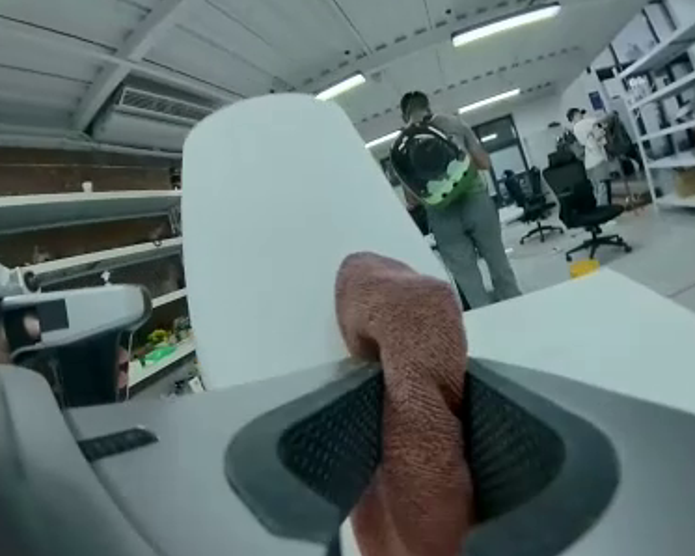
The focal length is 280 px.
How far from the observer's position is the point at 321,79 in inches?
115.90

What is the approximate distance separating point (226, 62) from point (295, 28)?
76.3 cm

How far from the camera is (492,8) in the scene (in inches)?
73.62

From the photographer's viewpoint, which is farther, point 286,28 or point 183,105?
point 183,105

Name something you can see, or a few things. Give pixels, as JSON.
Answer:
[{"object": "shade", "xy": [272, 245]}, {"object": "cloth", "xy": [410, 403]}]

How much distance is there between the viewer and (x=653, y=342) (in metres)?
0.247

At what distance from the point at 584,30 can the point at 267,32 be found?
4287 millimetres

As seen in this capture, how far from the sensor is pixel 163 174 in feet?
8.900

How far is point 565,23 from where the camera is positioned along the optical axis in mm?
1985

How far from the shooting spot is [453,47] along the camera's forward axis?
2630mm

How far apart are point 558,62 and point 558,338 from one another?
17.848 feet

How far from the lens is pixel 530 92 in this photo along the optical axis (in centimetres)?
356.9

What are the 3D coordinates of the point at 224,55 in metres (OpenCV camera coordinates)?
(-1.280, -1.961, 2.133)

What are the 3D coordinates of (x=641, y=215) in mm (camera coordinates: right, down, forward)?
(3558, -604, 2201)

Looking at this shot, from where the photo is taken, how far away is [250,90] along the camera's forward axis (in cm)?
286.9

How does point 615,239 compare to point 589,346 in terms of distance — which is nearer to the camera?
point 589,346

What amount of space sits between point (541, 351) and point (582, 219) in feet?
8.201
